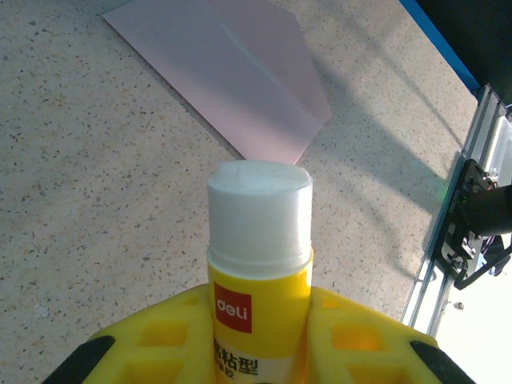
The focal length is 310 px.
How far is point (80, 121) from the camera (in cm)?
24.3
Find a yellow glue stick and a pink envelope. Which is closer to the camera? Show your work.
Yellow glue stick: pixel (260, 254), depth ≈ 6.3 cm
Pink envelope: pixel (235, 58), depth ≈ 33.0 cm
Compare the depths: 6.3 < 33.0
Closer: yellow glue stick
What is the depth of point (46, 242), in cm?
21.3
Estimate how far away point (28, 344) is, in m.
0.20
